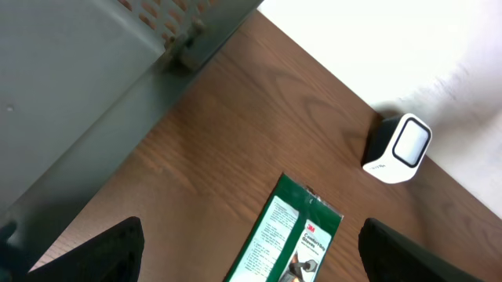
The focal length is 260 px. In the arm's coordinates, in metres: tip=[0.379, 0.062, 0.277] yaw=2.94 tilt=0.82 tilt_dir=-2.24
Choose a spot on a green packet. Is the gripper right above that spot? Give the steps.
Green packet: pixel (290, 238)
Where the gripper would land: (158, 213)
Gap right in the image ≈ 0.202 m
Gap up in the image ≈ -0.037 m
Image right, in the arm's axes = (cos(yaw), sin(yaw)) = (cos(2.94), sin(2.94)) = (-0.980, 0.200)
Image up, in the arm's axes = (-sin(yaw), cos(yaw)) = (-0.200, -0.980)
Move = gap right · image right + gap up · image up = 0.202 · (-0.980, 0.200) + (-0.037) · (-0.200, -0.980) = (-0.191, 0.077) m
Goal = tip + move = (0.379, 0.062) + (-0.191, 0.077) = (0.188, 0.139) m
Length of the move = √((-0.191)² + 0.077²) = 0.206 m
Lined up (within 0.02 m)? 0.206 ≥ 0.02, so no
